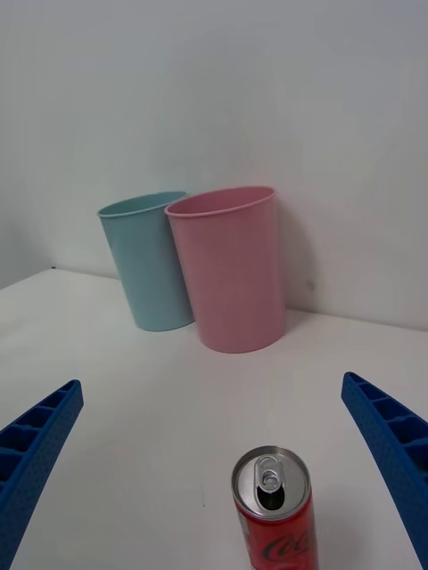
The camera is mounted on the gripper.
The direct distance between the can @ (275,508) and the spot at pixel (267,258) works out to 32.6 centimeters.
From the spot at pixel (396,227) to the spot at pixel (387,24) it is 23.6 centimeters.
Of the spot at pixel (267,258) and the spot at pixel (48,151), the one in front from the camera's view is the spot at pixel (267,258).
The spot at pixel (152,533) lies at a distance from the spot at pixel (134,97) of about 66.5 centimeters.
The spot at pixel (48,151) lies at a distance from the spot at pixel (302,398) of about 83.6 centimeters.
